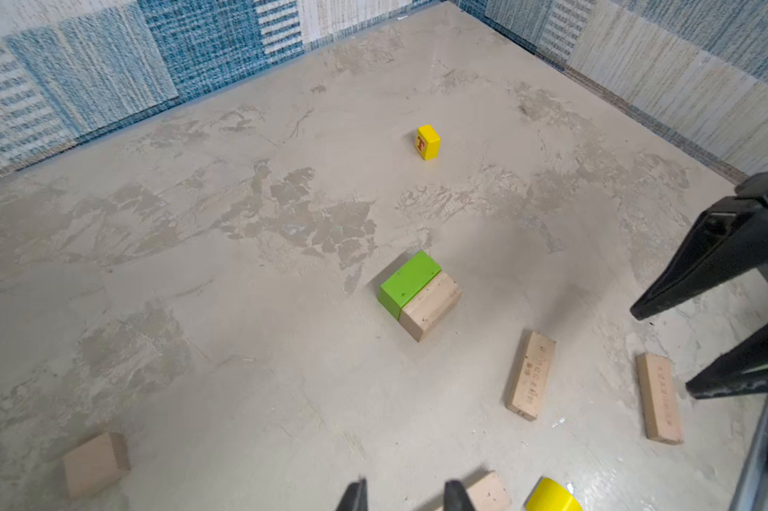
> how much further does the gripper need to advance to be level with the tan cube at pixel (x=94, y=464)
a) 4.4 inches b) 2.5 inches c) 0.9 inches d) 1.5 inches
a) 4.4 inches
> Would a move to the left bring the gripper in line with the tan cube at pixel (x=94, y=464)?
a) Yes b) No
a) Yes
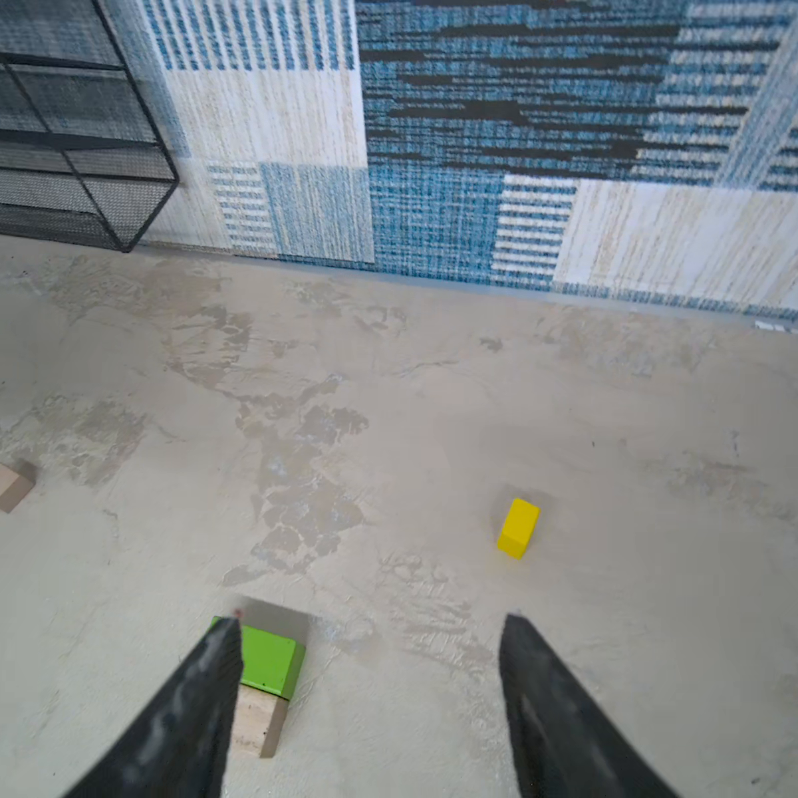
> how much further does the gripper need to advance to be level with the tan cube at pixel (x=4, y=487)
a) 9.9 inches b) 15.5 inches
a) 9.9 inches
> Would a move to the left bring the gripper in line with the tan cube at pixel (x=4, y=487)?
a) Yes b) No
a) Yes
